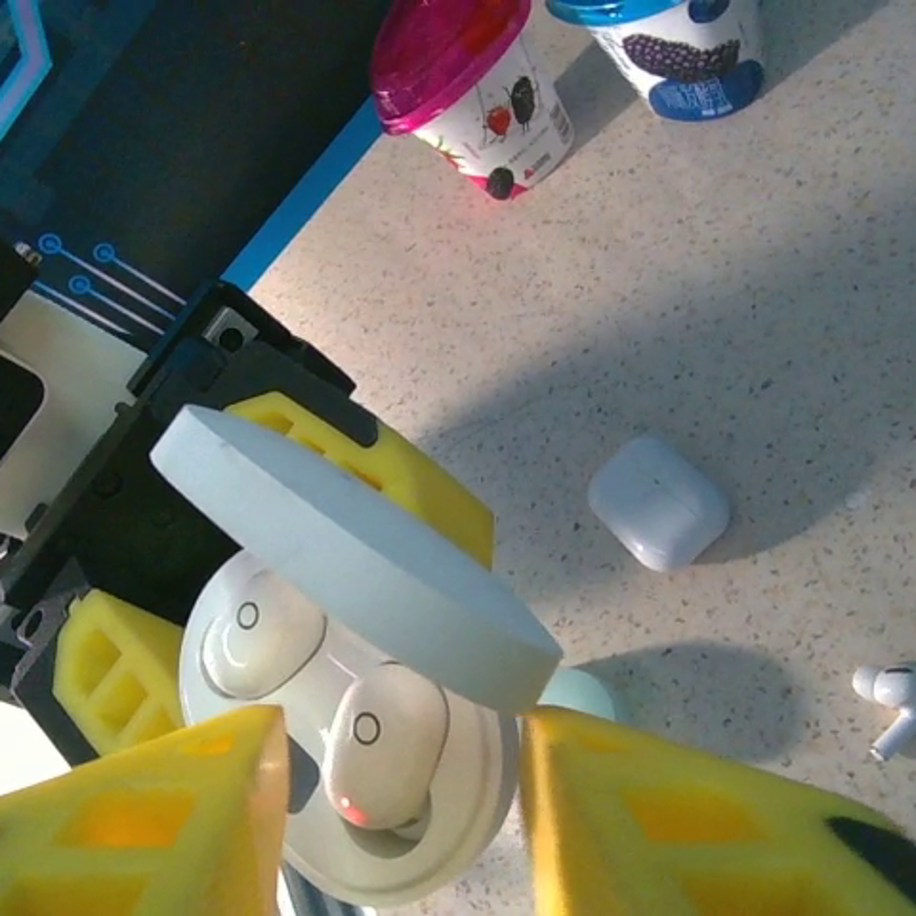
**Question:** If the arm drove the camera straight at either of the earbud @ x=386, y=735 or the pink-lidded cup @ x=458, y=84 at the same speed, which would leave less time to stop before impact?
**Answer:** The earbud.

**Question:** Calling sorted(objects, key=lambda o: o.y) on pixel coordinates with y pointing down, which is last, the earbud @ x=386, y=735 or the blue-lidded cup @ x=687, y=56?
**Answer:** The earbud.

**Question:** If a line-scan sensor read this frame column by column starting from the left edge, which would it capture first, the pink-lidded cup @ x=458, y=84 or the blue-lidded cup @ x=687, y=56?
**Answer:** The pink-lidded cup.

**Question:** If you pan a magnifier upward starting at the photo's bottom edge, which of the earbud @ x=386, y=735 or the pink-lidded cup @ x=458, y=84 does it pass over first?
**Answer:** The earbud.

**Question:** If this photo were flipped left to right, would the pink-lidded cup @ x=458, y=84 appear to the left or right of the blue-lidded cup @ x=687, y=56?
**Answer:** Right.

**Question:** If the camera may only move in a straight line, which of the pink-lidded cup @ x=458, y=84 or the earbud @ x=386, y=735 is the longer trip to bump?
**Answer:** The pink-lidded cup.

